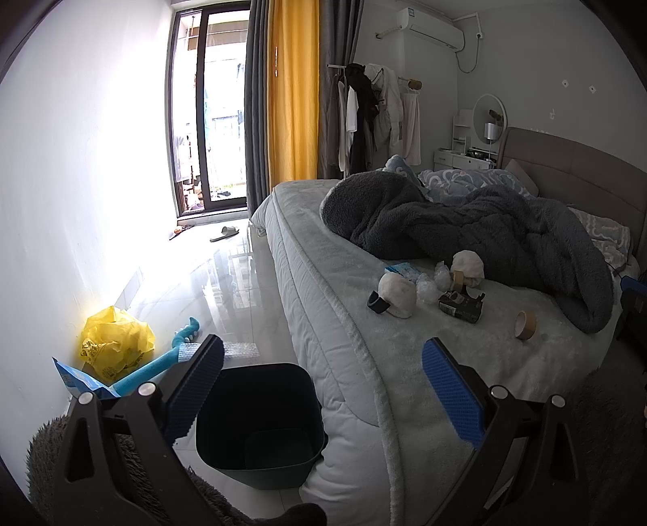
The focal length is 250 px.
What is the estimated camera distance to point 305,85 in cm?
164.7

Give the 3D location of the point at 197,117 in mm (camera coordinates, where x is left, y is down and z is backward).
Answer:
(1151, -1386, -1776)

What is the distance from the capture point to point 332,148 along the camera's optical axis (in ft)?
6.14

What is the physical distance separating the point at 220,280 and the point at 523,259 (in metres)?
1.31

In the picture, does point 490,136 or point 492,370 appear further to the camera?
point 490,136

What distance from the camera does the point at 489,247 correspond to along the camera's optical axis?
1.498 ft

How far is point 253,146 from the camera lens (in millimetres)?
1770

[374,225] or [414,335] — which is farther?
[374,225]

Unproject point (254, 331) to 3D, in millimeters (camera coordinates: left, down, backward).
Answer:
(267, 251, -942)

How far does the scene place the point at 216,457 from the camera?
0.34 meters

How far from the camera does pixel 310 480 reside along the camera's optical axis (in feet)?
0.91

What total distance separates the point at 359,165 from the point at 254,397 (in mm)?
1892

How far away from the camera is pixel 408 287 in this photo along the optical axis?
1.075 feet

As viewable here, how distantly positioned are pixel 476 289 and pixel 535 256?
19.9 cm

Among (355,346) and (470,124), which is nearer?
(355,346)

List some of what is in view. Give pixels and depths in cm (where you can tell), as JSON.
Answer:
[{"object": "teal toy", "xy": [170, 360]}, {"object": "blue packet", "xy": [77, 376]}, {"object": "slipper", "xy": [225, 234], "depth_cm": 182.4}, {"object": "crumpled dark box", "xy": [461, 306], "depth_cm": 33.6}, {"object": "dark bin", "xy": [259, 421], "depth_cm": 54.7}, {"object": "brown tape roll", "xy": [525, 325], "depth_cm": 26.3}]

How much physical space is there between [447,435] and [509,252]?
438 mm

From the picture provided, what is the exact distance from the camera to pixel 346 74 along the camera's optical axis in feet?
5.02
